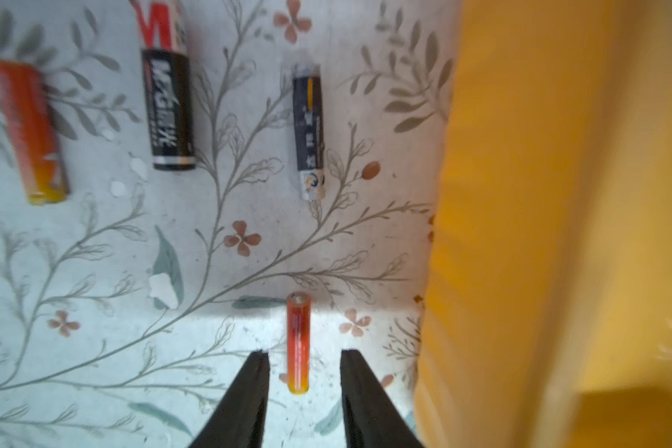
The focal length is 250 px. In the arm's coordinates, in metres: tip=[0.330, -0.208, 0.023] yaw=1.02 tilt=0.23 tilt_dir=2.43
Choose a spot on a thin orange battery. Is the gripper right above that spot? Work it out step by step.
Thin orange battery: at (297, 343)
Where the gripper would land: (310, 329)
Gap right in the picture ≈ -0.006 m
Gap up in the picture ≈ -0.002 m
Picture right, in the arm's axes = (cos(yaw), sin(yaw)) = (cos(1.02), sin(1.02)) = (0.523, 0.852)
Picture up, in the arm's axes = (-sin(yaw), cos(yaw)) = (-0.852, 0.523)
Move = gap right * picture right + gap up * picture up = -0.006 * (0.523, 0.852) + (-0.002) * (-0.852, 0.523) = (-0.001, -0.006) m
New position = tip + move = (0.330, -0.208) + (-0.001, -0.006) = (0.329, -0.214) m
Length of the move = sqrt((-0.001)^2 + (-0.006)^2) = 0.006 m
Lined up (within 0.02 m)? 0.006 < 0.02, so yes
